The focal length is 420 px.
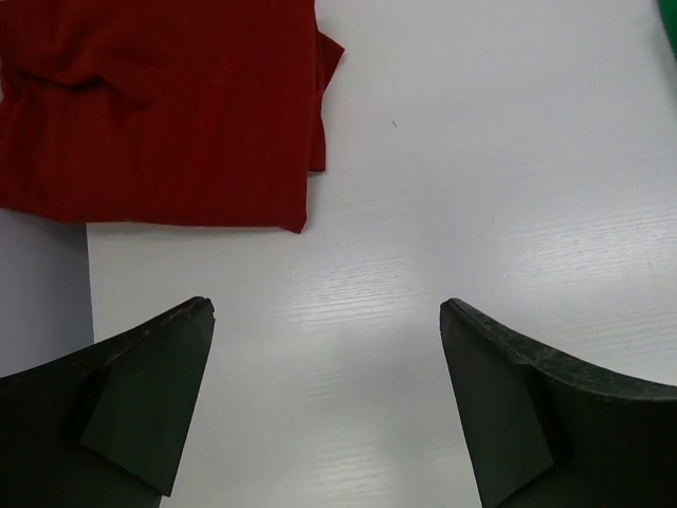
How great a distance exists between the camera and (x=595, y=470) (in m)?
0.063

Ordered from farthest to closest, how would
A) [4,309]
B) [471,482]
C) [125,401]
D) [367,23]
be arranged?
[367,23]
[4,309]
[471,482]
[125,401]

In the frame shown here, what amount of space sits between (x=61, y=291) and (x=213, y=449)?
0.642 feet

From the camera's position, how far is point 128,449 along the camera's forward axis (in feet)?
0.303

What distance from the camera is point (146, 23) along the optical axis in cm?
29.2

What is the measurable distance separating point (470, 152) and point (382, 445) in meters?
0.233

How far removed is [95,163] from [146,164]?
0.040m

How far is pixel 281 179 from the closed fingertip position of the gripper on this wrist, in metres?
0.179

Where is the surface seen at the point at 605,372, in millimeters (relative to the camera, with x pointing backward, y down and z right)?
(-82, 22, 53)

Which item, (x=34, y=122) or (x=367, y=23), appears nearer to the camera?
(x=34, y=122)

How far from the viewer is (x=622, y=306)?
0.966 ft

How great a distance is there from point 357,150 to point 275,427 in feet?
0.747

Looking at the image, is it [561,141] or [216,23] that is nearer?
[216,23]

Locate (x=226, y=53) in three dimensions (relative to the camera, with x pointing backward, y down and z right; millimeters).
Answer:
(-295, -149, -82)

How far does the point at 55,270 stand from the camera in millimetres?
362

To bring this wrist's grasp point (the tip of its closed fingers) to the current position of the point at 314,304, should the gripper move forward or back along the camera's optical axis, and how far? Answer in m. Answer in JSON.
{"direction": "forward", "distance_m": 0.176}

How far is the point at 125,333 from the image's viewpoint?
107 millimetres

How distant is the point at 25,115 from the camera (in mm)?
311

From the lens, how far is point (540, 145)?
0.319 meters

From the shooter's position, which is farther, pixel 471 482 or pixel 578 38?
pixel 578 38

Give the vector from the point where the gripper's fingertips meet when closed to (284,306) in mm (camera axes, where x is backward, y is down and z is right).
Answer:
(-180, 21, -40)

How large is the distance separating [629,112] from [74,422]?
386 mm

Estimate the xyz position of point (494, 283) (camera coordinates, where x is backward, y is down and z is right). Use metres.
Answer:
(-0.309, 0.017, 0.115)

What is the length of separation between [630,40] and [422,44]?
16.0cm

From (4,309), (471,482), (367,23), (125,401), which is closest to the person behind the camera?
(125,401)

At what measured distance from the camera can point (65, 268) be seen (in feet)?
1.221

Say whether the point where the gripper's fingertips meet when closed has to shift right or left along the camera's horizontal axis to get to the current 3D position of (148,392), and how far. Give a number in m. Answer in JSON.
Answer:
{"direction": "left", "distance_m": 0.042}
